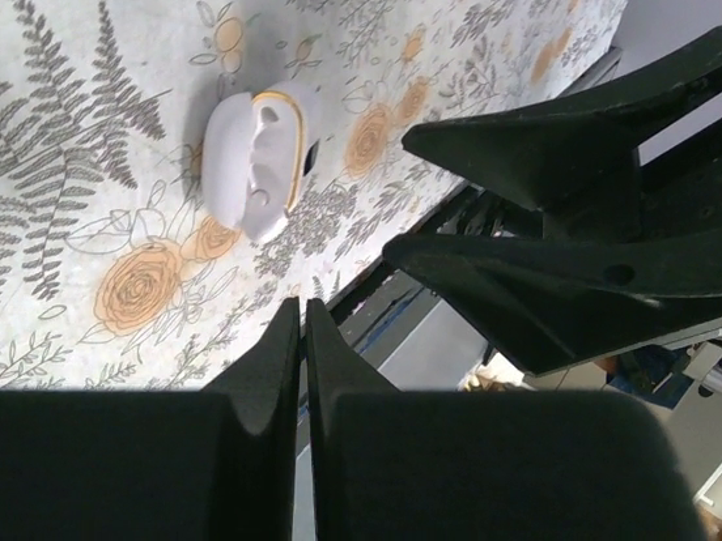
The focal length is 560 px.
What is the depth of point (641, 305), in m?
0.18
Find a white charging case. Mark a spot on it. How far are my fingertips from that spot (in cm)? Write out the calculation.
Where the fingertips would meet: pixel (305, 304), depth: about 14.9 cm
White charging case: pixel (263, 126), depth: about 19.8 cm
Ahead = object depth - fingertip depth = 19.8 - 14.9 = 4.9 cm
Right of the fingertips: about -1.5 cm
Down from the fingertips: about -5.6 cm
Total distance = sqrt(ahead^2 + right^2 + down^2) = sqrt(4.9^2 + (-1.5)^2 + (-5.6)^2) = 7.6 cm
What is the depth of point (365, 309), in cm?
42.0
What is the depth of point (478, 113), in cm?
41.2
